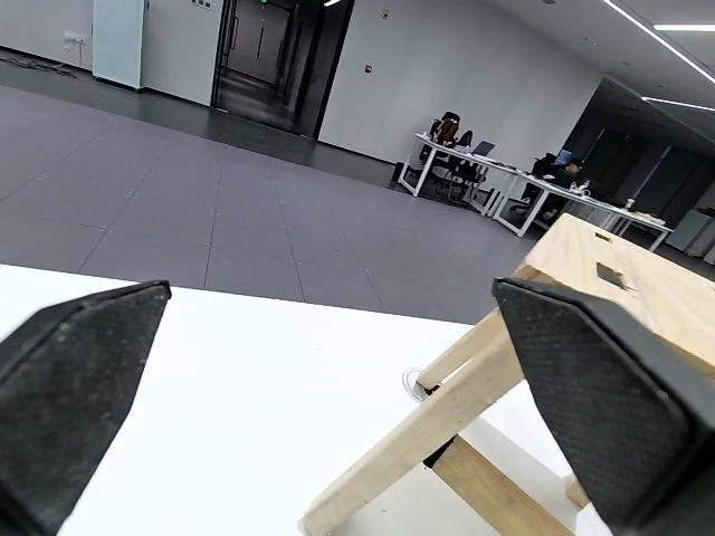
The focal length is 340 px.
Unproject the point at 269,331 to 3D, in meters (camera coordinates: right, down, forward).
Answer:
(-0.101, 0.063, 0.411)

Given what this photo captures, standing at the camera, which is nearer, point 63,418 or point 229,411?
point 63,418

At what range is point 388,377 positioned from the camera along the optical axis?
1.337 feet

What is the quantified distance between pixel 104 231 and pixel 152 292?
189.7 cm

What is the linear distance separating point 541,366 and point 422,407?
11.8 centimetres

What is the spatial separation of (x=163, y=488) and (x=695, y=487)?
28.7 centimetres

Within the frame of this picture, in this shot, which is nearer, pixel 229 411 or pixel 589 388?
pixel 589 388

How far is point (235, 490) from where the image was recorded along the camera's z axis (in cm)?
25.0

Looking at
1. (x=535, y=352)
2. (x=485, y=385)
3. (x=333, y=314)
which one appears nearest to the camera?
(x=535, y=352)

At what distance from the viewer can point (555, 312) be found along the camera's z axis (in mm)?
72

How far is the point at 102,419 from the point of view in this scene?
0.237 ft

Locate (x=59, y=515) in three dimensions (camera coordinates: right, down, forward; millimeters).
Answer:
(-53, 43, 60)

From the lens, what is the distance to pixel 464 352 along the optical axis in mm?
360

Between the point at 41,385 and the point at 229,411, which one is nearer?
the point at 41,385

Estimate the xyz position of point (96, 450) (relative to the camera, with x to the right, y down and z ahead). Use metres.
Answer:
(-0.054, 0.036, 0.071)

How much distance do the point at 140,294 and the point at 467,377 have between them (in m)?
0.143

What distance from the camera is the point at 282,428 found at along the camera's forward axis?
30.7 cm

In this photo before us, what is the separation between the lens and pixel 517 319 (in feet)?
0.286

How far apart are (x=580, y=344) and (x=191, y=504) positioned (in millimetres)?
270

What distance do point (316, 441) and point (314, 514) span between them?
0.234 feet

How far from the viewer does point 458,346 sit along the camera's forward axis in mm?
365

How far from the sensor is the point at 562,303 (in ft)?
0.234

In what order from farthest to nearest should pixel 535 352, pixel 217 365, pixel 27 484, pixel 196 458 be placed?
pixel 217 365
pixel 196 458
pixel 535 352
pixel 27 484
